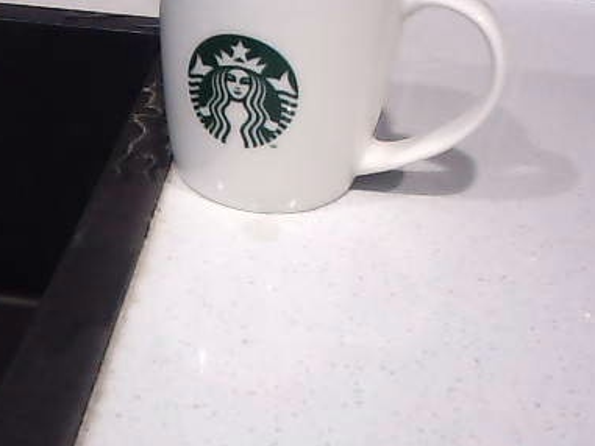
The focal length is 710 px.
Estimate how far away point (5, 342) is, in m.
0.484
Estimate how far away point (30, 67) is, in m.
0.405
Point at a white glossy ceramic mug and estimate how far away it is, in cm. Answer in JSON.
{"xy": [281, 55], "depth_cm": 22.4}
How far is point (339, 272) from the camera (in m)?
0.244
